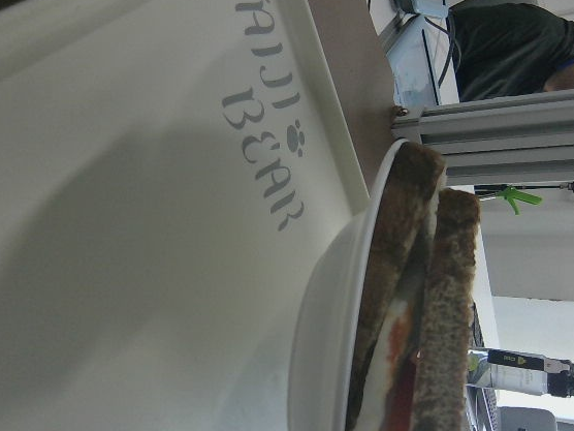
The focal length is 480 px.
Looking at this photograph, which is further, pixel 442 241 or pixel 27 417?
pixel 442 241

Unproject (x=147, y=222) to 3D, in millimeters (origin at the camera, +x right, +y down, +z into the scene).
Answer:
(-50, 3, 174)

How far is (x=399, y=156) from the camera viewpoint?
0.564ft

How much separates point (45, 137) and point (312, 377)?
0.359ft

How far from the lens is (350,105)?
328 mm

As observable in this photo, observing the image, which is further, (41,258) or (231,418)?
(231,418)

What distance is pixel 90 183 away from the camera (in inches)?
6.08

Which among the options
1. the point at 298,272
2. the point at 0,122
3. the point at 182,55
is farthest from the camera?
the point at 298,272

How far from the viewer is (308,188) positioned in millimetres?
275

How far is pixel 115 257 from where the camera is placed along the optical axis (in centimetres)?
16.2

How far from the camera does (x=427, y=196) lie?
16.7 cm

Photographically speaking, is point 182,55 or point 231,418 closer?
point 182,55

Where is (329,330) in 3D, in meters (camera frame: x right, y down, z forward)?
(0.014, 0.037, 0.154)

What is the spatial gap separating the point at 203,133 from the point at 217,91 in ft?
0.071

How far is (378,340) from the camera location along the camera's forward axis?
0.155m

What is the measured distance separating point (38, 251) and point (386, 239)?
0.353 ft

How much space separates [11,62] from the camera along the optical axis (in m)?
0.132

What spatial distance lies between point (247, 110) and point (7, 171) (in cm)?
11.7

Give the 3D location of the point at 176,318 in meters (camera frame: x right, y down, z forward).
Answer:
(-0.043, 0.040, 0.185)

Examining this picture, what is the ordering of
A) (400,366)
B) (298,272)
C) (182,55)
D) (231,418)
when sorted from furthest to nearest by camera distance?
1. (298,272)
2. (231,418)
3. (182,55)
4. (400,366)

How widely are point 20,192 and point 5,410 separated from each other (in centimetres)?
5.9

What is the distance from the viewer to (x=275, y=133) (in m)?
0.247

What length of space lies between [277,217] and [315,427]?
0.395 feet
